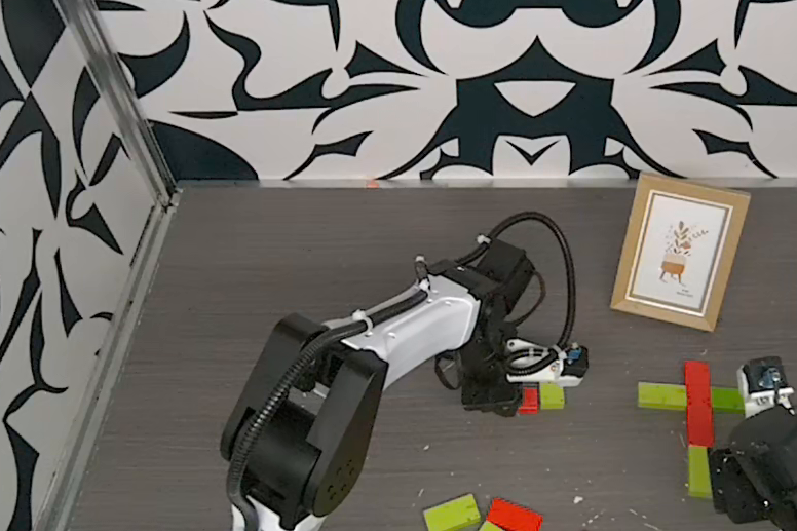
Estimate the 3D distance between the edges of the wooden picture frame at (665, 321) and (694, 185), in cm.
18.8
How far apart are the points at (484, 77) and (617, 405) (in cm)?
50.0
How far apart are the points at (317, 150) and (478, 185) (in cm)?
25.9
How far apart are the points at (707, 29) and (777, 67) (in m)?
0.133
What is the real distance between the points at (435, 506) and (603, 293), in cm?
38.1
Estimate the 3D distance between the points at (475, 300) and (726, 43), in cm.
60.2
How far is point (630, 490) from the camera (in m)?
0.928
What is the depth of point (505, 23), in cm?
105.8
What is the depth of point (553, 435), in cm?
97.1
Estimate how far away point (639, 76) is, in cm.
112.2
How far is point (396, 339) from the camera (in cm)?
62.2
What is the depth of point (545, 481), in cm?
92.8
